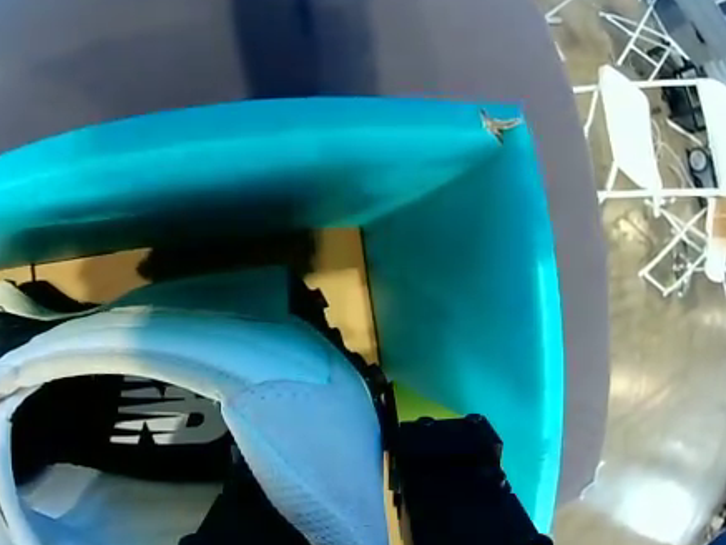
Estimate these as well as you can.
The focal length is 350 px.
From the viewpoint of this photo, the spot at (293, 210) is 13.4 centimetres away.
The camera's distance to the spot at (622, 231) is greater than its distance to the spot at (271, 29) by 119.6 centimetres.
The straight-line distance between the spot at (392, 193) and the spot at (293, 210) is 4.0 centimetres.
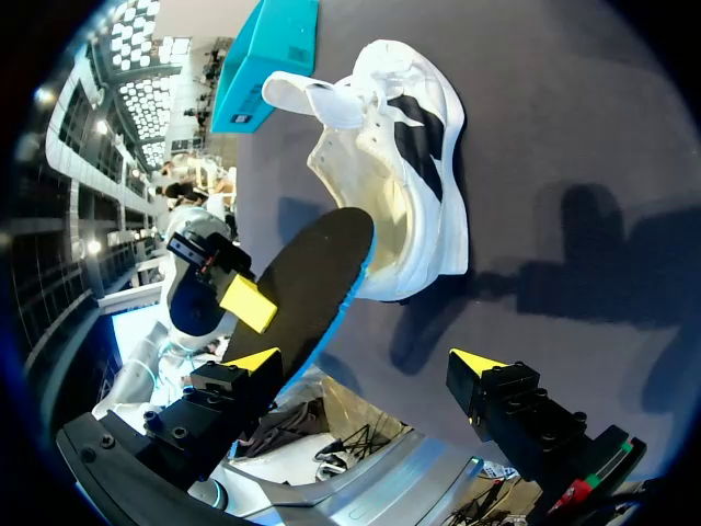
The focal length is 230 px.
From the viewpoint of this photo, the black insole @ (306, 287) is 13.7 centimetres away.
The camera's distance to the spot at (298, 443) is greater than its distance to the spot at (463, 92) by 216.2 centimetres.
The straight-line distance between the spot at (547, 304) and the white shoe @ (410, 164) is 17.0 centimetres.
